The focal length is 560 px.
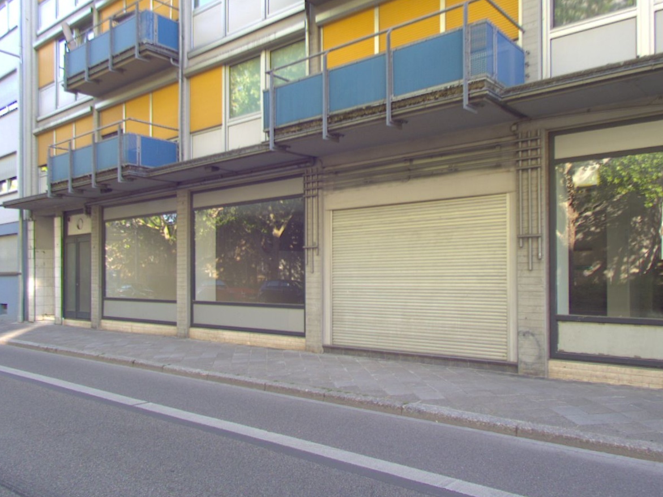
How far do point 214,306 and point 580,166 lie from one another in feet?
25.6

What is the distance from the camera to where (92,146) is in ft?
51.9

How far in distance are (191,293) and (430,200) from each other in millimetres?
6259

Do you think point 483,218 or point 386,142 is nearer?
point 483,218

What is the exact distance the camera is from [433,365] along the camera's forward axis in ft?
29.6

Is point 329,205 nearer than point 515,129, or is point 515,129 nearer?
point 515,129

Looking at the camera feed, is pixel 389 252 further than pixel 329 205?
No

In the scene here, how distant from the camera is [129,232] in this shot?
16.2 metres

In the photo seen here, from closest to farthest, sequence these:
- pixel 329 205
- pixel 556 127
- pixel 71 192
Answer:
pixel 556 127 < pixel 329 205 < pixel 71 192

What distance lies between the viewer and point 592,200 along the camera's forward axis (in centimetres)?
1251

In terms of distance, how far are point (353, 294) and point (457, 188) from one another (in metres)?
2.60

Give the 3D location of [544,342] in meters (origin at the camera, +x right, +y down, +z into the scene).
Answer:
(2.91, 1.26, 7.94)

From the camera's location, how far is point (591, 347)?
7.68 metres

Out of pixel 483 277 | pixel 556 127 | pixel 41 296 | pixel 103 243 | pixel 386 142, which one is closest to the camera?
pixel 556 127

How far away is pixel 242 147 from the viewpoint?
11990 millimetres

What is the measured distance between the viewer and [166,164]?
42.1 feet

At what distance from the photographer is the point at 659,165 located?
842 centimetres

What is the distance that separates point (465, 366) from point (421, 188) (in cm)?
282

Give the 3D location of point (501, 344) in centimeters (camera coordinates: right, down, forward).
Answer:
(248, 136, 838)

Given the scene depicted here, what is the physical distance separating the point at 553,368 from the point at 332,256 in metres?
4.15

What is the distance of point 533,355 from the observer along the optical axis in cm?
803

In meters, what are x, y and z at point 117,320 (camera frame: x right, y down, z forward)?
(-5.77, 1.87, 14.85)

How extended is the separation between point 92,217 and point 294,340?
26.4ft
